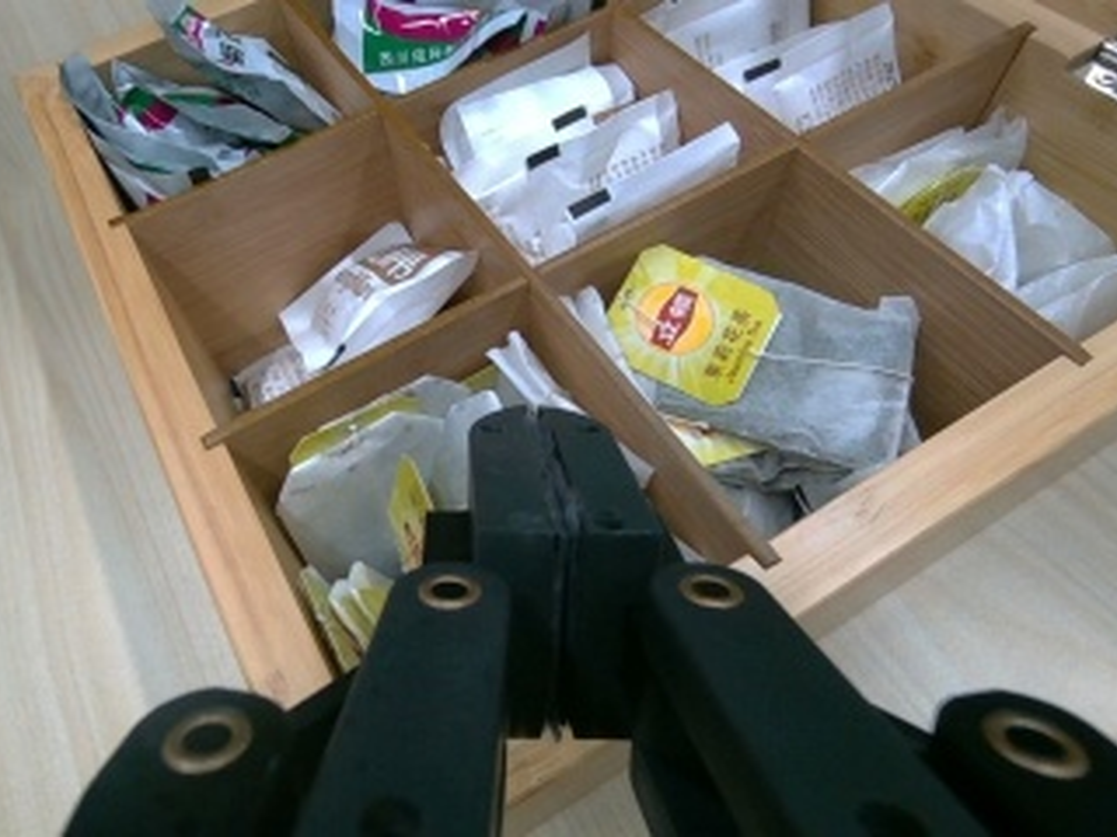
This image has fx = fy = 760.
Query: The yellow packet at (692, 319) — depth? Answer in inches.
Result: Looks like 6.2 inches.
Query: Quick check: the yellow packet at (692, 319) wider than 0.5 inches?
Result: yes
